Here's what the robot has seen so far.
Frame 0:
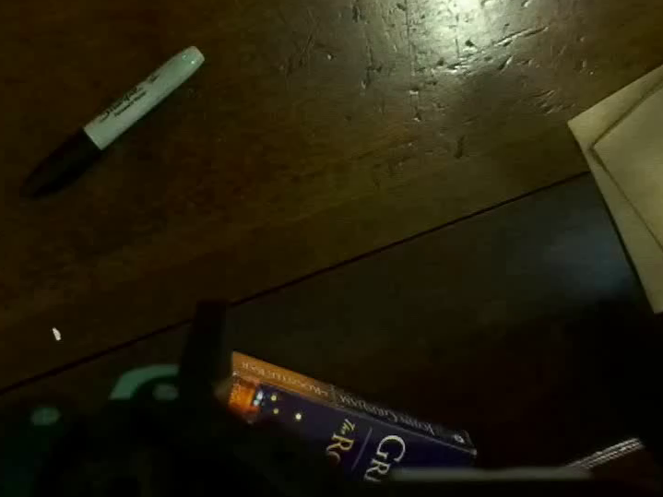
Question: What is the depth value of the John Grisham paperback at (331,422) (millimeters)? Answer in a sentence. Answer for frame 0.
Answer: The scene depth at the John Grisham paperback at (331,422) is 461 mm.

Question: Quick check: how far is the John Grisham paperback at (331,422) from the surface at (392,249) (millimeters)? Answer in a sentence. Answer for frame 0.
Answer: The estimated distance from the surface at (392,249) to the John Grisham paperback at (331,422) is 126 mm.

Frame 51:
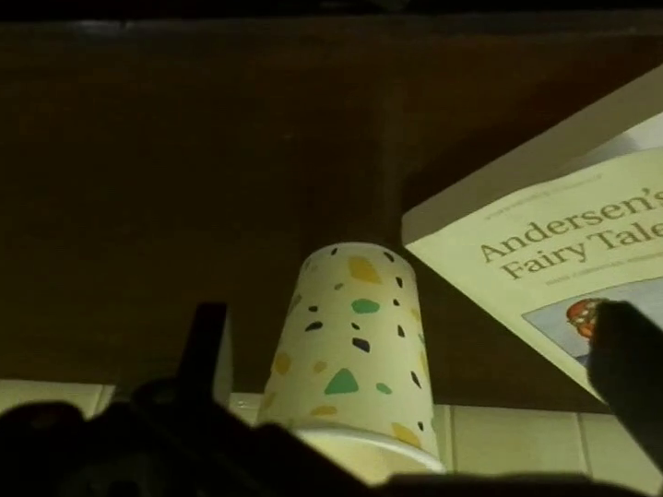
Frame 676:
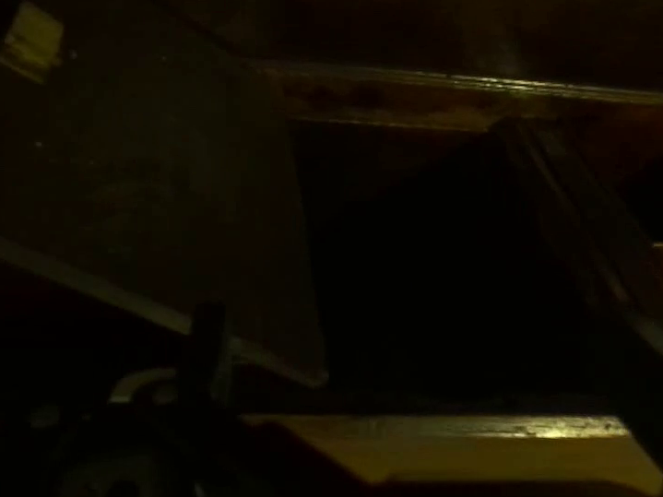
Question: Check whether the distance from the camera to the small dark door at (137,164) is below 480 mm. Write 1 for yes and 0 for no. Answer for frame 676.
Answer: 1

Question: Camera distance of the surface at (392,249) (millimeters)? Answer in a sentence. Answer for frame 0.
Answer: The surface at (392,249) appears at a camera distance of 473 mm.

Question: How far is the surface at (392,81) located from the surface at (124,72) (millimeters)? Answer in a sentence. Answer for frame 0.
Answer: The Euclidean distance from the surface at (392,81) to the surface at (124,72) measures 170 mm.

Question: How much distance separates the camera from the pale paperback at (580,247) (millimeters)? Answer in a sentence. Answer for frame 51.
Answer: The distance between the lens and the pale paperback at (580,247) is 288 mm.

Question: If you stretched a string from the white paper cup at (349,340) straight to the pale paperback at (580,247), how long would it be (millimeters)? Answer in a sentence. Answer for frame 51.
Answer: The distance from the white paper cup at (349,340) to the pale paperback at (580,247) is 104 mm.

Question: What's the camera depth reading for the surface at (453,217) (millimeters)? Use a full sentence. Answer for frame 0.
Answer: The camera's distance to the surface at (453,217) comes out to 478 mm.

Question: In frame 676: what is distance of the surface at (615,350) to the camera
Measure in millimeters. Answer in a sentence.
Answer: The estimated depth of the surface at (615,350) from the camera is 154 mm.

